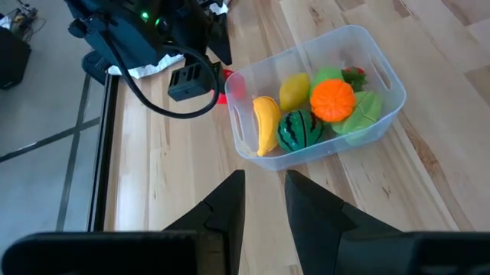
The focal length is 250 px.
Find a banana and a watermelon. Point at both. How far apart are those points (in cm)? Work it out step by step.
Banana: at (266, 122), depth ≈ 34.5 cm
Watermelon: at (300, 130), depth ≈ 31.7 cm
Offset in the image plane ≈ 4.3 cm
Depth offset = 34.5 - 31.7 = 2.8 cm
Distance = √(offset in the image plane² + depth offset²) = √(4.3² + 2.8²) = 5.1 cm
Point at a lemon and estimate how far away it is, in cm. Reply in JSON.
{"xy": [295, 90], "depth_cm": 35.3}
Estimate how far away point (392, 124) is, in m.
0.328
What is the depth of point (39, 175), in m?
2.002
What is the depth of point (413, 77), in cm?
34.4
